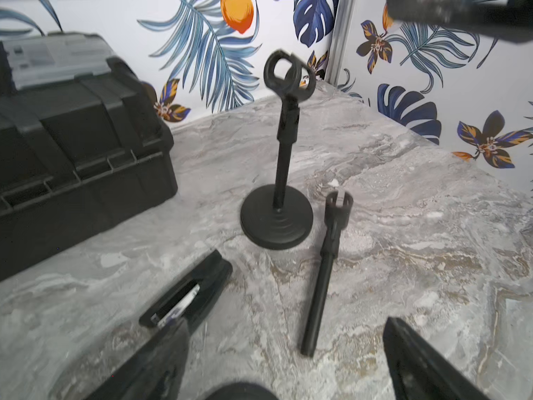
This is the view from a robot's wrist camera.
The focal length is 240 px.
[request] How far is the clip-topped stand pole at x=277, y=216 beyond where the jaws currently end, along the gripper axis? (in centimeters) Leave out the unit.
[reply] 24.4
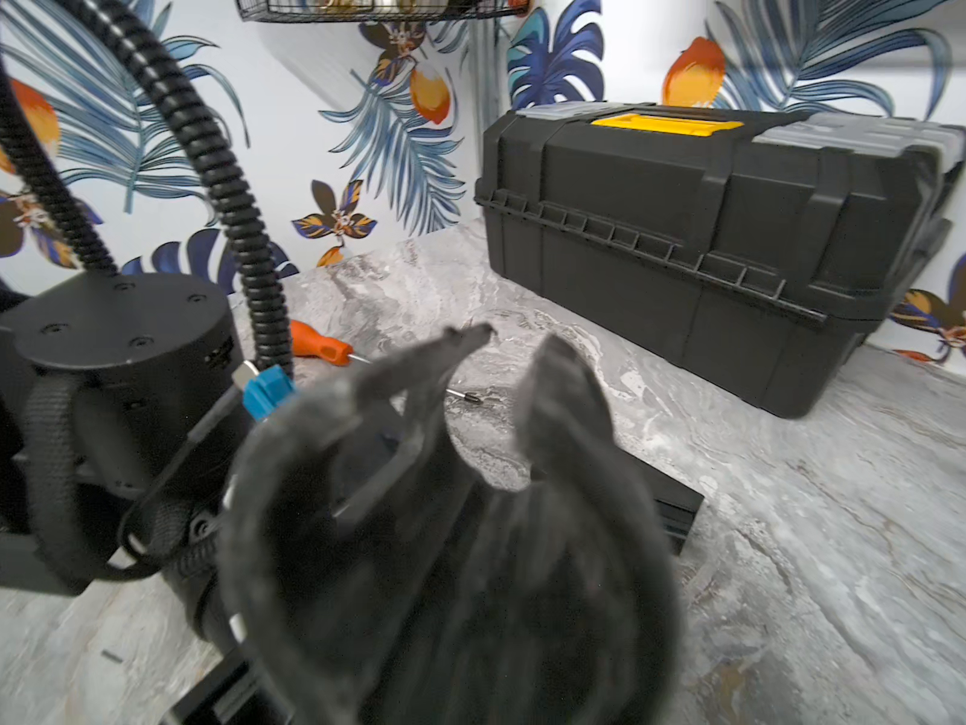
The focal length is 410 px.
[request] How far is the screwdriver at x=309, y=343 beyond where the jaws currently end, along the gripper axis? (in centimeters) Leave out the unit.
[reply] 31.8
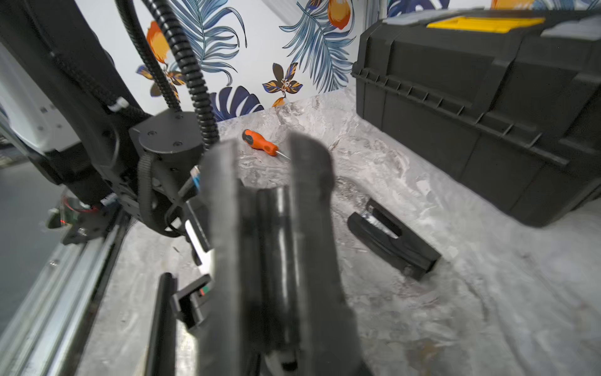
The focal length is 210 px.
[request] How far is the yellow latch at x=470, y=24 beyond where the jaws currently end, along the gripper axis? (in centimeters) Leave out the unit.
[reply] 30.7
